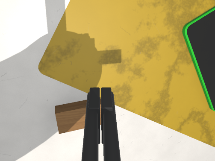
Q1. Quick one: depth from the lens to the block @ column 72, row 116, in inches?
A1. 9.0 in.

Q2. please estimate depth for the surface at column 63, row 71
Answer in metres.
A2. 0.229 m.

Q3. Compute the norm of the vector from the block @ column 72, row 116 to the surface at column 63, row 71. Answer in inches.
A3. 2.3 in.

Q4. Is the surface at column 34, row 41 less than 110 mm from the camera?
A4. No.

